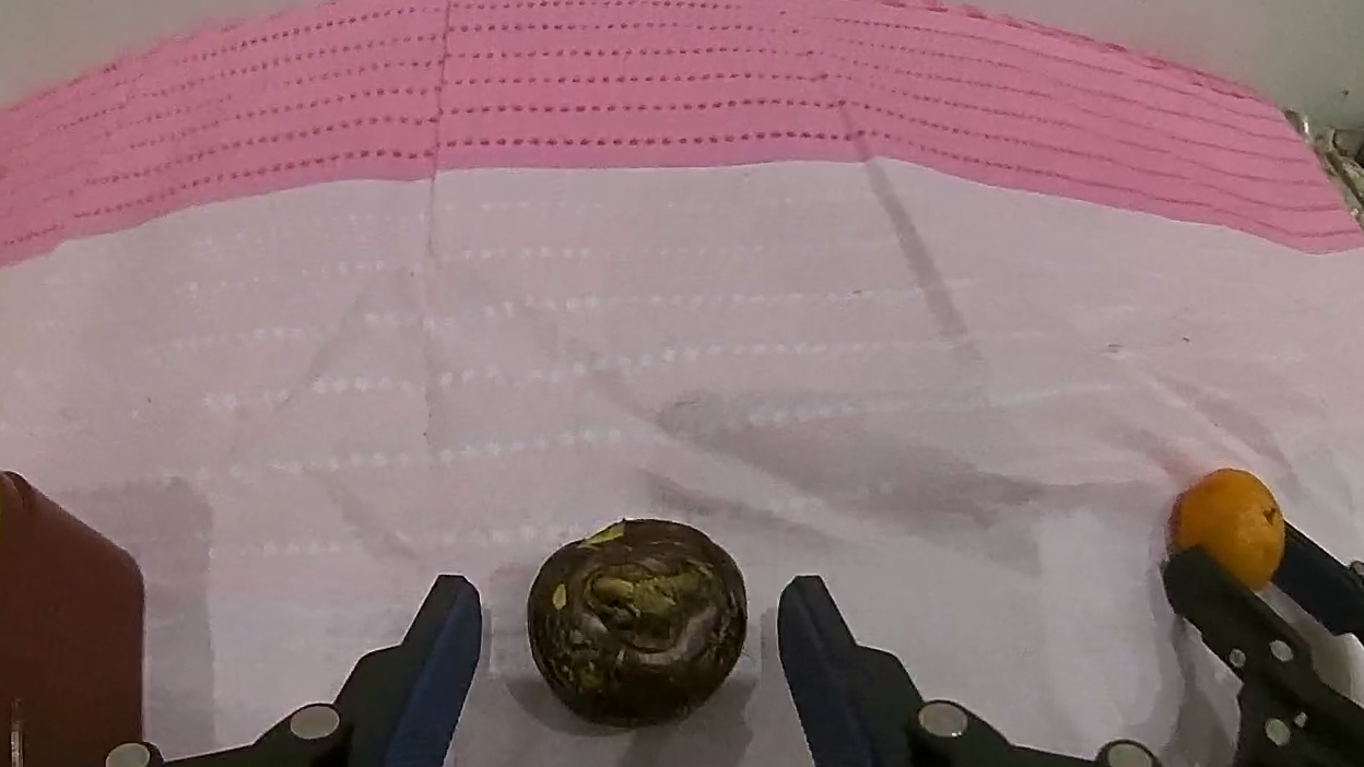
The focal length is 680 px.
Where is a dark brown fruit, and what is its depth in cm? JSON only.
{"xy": [634, 610], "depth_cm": 11.0}
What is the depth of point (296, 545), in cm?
13.5
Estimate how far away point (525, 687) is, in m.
0.12
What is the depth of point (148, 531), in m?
0.13
